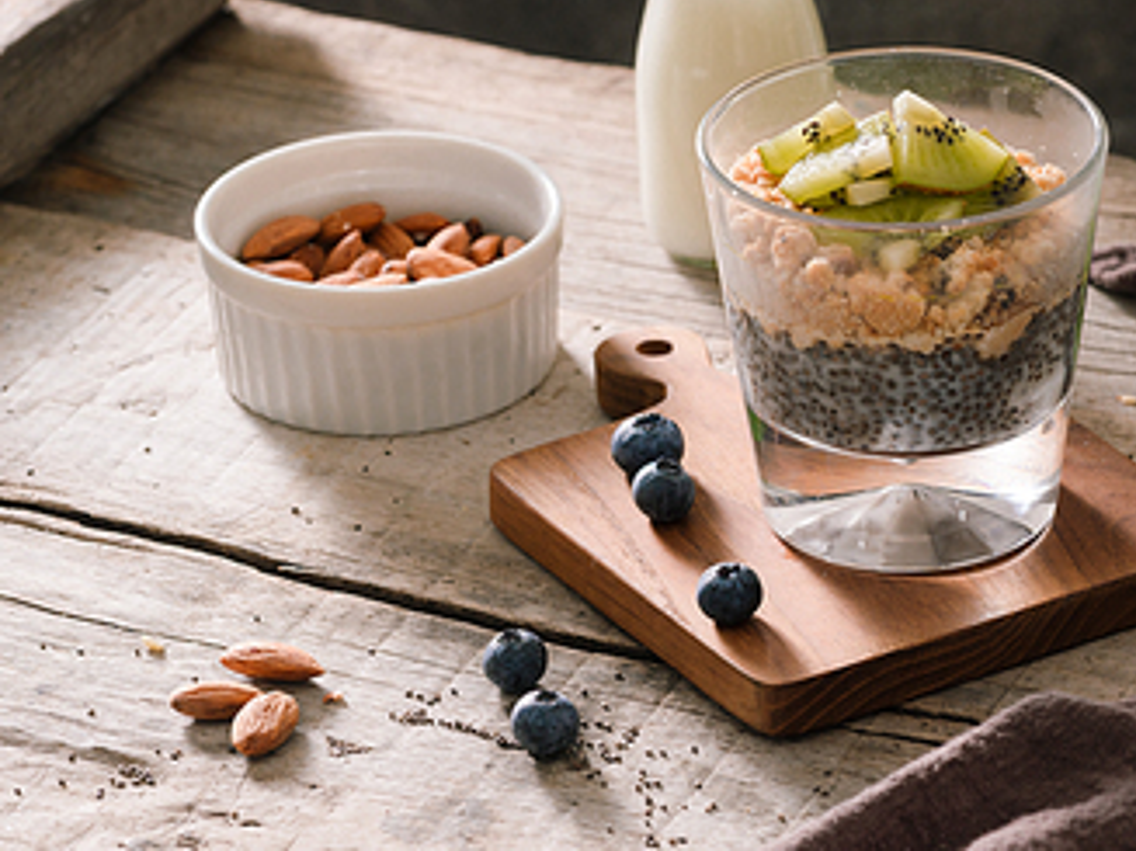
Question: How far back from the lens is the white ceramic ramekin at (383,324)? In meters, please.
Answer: Seen from the camera, the white ceramic ramekin at (383,324) lies at a depth of 0.811 meters.

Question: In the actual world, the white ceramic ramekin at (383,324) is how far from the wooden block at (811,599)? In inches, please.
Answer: As the crow flies, the white ceramic ramekin at (383,324) to the wooden block at (811,599) is 6.3 inches.

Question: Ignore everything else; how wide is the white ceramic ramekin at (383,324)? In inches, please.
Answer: To grasp the white ceramic ramekin at (383,324), the gripper must open about 3.9 inches.

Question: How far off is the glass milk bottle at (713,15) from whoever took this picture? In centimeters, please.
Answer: The glass milk bottle at (713,15) sits 89.6 centimeters from the camera.

